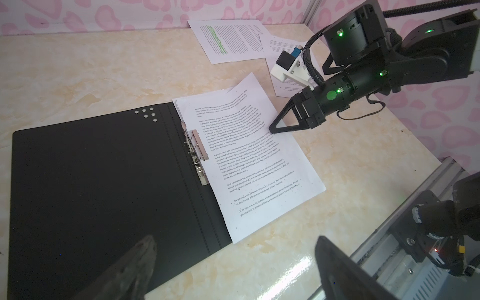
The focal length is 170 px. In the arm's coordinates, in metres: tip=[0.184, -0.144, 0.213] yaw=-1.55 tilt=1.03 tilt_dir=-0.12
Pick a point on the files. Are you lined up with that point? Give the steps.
Files: at (259, 169)
Where the gripper would land, going straight down: (203, 255)
Gap right in the image ≈ 0.106 m
Gap up in the image ≈ 0.147 m
Image right, in the arm's axes = (cos(yaw), sin(yaw)) = (cos(-1.55), sin(-1.55)) = (0.021, -1.000)
Image up, in the arm's axes = (-sin(yaw), cos(yaw)) = (1.000, 0.021)
Move = gap right × image right + gap up × image up = 0.106 × (0.021, -1.000) + 0.147 × (1.000, 0.021) = (0.149, -0.103) m
Goal = tip + move = (0.184, -0.144) + (0.149, -0.103) = (0.333, -0.247) m
Distance to move = √(0.149² + (-0.103)²) = 0.181 m
Lined up (within 0.02 m)? 0.181 ≥ 0.02, so no
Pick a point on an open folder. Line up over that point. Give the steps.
Open folder: at (91, 181)
Where the gripper would land, going straight down: (203, 255)
Gap right in the image ≈ -0.191 m
Gap up in the image ≈ 0.098 m
Image right, in the arm's axes = (cos(yaw), sin(yaw)) = (cos(-1.55), sin(-1.55)) = (0.021, -1.000)
Image up, in the arm's axes = (-sin(yaw), cos(yaw)) = (1.000, 0.021)
Move = gap right × image right + gap up × image up = -0.191 × (0.021, -1.000) + 0.098 × (1.000, 0.021) = (0.094, 0.193) m
Goal = tip + move = (0.184, -0.144) + (0.094, 0.193) = (0.278, 0.049) m
Distance to move = √(0.094² + 0.193²) = 0.215 m
Lined up to begin with (within 0.02 m)? 0.215 ≥ 0.02, so no
